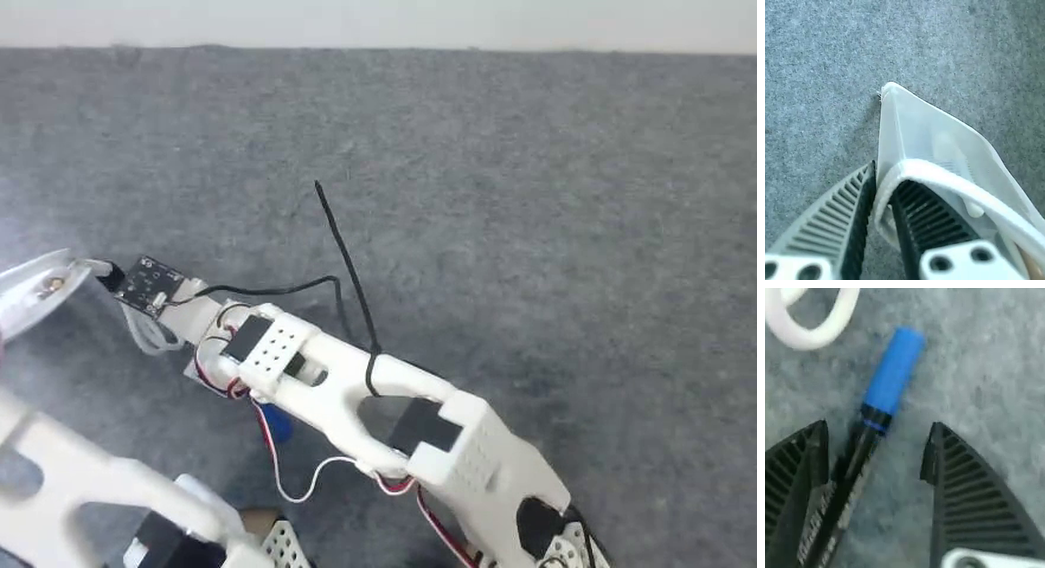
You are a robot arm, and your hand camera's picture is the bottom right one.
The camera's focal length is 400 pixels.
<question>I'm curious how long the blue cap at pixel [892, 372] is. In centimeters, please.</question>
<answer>2.7 cm.</answer>
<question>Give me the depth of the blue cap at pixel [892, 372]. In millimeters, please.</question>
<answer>124 mm.</answer>
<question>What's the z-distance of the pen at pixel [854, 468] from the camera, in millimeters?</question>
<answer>121 mm.</answer>
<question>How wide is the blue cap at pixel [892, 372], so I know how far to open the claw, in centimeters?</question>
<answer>1.0 cm.</answer>
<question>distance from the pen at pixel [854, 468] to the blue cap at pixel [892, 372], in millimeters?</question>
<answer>31 mm.</answer>
